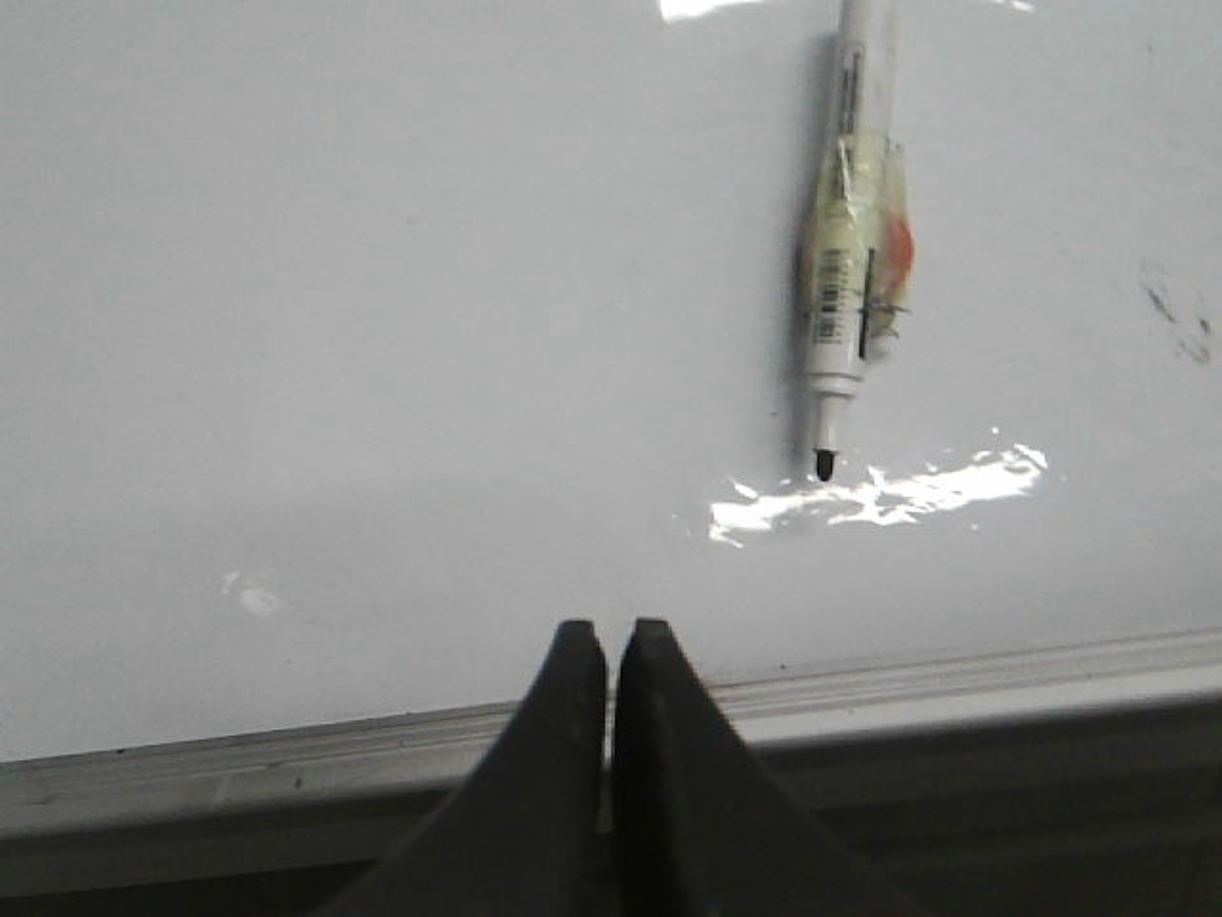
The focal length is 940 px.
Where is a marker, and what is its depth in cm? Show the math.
Position in the image: (860, 243)
Edges: (804, 240), (909, 240)
Size in pixels = 909 - 804 = 105 px
True size ≈ 2.9 cm
Depth = focal length * true size / size in pixels = 940 * 2.9 / 105 = 26.0 cm
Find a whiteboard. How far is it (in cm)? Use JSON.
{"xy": [396, 300], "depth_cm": 26.0}
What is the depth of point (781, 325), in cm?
25.8
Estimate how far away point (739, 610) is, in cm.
25.2
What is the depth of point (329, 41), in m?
0.268
